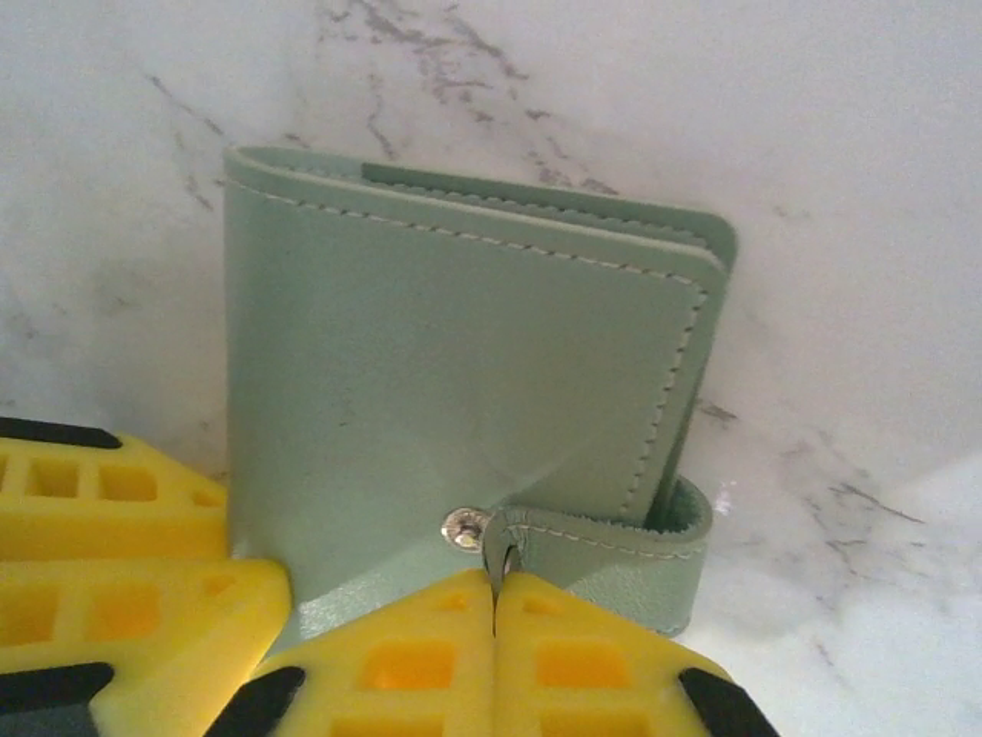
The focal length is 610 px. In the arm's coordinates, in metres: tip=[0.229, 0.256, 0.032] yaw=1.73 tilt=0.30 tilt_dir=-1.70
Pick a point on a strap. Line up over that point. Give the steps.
Strap: at (639, 571)
Going straight down, the gripper lands at: (530, 525)
Offset right in the image ~ 0.020 m
Offset up in the image ~ 0.006 m (measured in the arm's xy plane; from this camera angle, the point appears below the landing spot)
Image right, in the arm's axes = (cos(yaw), sin(yaw)) = (cos(1.73), sin(1.73)) = (-0.159, 0.987)
Image up, in the arm's axes = (-sin(yaw), cos(yaw)) = (-0.987, -0.159)
Move = offset right * image right + offset up * image up = 0.020 * (-0.159, 0.987) + 0.006 * (-0.987, -0.159) = (-0.009, 0.019) m
Goal = tip + move = (0.229, 0.256) + (-0.009, 0.019) = (0.220, 0.275) m
Distance to move = sqrt((-0.009)**2 + 0.019**2) = 0.021 m
Lined up to begin with (within 0.02 m)? 0.021 >= 0.02, so no
